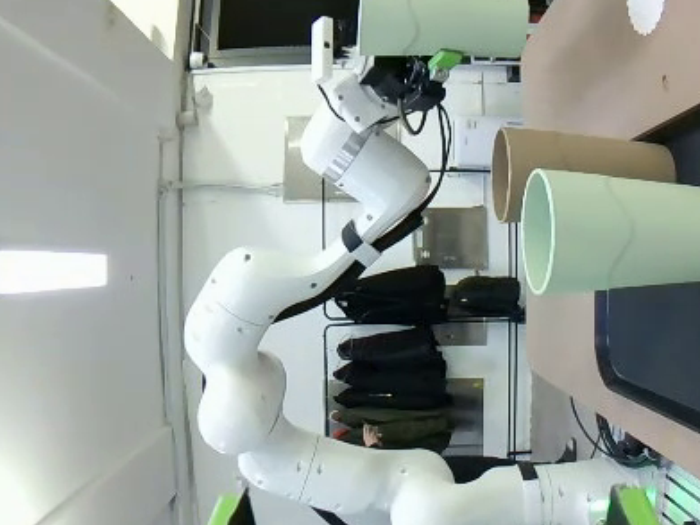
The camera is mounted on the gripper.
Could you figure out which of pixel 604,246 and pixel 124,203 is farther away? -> Probably pixel 124,203.
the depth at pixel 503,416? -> Depth: 13.4 ft.
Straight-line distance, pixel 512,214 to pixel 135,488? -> I'd say 11.8 ft.
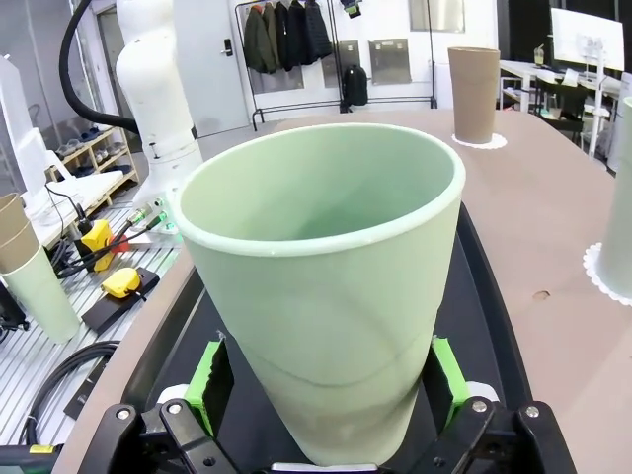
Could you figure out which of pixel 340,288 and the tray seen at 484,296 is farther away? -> Probably the tray seen at 484,296.
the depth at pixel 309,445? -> Depth: 0.5 ft.
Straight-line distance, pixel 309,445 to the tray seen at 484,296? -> I'd say 0.6 ft.
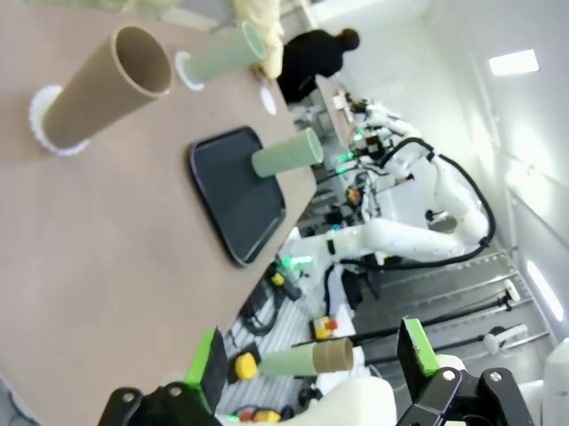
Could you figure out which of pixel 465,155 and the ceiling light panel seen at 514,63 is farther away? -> Probably pixel 465,155.
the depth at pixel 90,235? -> Depth: 1.1 ft.
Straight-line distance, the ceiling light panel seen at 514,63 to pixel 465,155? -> I'd say 9.3 ft.
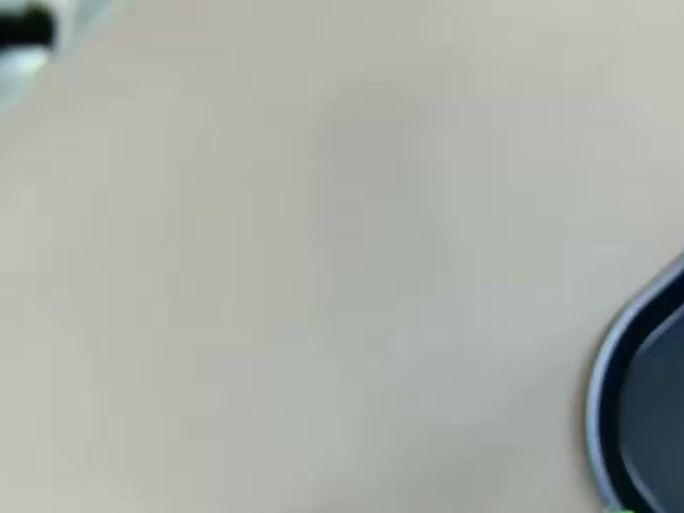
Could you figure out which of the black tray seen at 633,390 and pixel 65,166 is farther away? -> Probably pixel 65,166.
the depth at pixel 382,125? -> Depth: 0.9 ft.
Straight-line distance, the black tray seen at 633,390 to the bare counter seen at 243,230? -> I'd say 0.6 ft.
